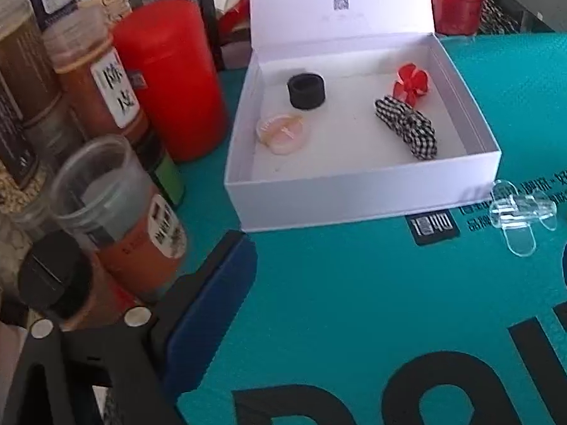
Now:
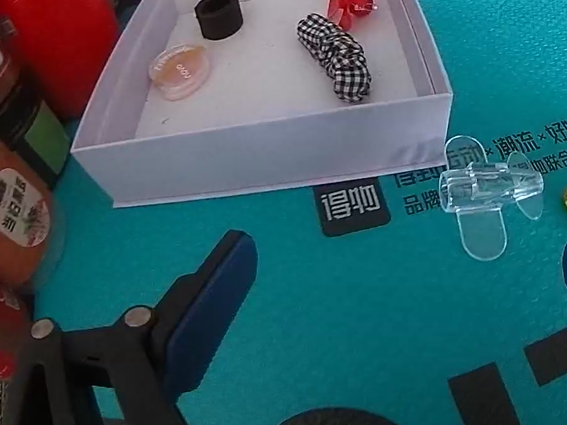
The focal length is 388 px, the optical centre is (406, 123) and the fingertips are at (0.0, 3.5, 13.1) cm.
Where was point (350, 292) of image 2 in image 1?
[439, 279]
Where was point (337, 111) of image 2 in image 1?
[417, 165]
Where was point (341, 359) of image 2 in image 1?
[438, 320]
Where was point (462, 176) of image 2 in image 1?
[507, 204]
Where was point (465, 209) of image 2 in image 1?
[508, 225]
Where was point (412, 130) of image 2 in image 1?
[471, 177]
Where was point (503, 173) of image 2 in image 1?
[531, 202]
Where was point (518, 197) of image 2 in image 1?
[541, 217]
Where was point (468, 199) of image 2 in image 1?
[510, 220]
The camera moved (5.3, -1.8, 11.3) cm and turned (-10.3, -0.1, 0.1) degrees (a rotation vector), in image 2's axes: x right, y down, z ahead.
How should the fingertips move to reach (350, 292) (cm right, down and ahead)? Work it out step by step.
Same point in image 1: (439, 279)
Lens distortion: noticeable, but triangulation still works here
With the camera's turn undone = (439, 279) rotated by (10.3, 0.1, -0.1) degrees = (438, 203)
Disparity in y = 203 − 292 = -89 px
Pixels from centre = 203 − 123 = 80 px
Depth = (focal length × move down − pixels from centre × move ahead) ÷ disparity = (388 × (-1.8) − 80 × 11.3) ÷ (-89) = (-698.4 − 904) ÷ (-89) = -1602.4 ÷ (-89) = 18.0 cm
Right of the camera ≈ -2.8 cm
Down from the camera ≈ 8.5 cm
Offset = (right, down, depth) − fingertips = (-2.8, 8.5, 18.0) − (0.0, 3.5, 13.1) = (-2.8, 5.0, 4.9) cm
Between the fingers? no
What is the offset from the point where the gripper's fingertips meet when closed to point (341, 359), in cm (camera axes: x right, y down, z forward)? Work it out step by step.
Same point in image 1: (438, 320)
Lens distortion: too large to triangulate
Depth ≈ 15.5 cm
Right of the camera ≈ -3.0 cm
Down from the camera ≈ 11.0 cm
Offset = (right, down, depth) − fingertips = (-3.0, 11.0, 15.5) − (0.0, 3.5, 13.1) = (-3.0, 7.5, 2.4) cm
Between the fingers? no
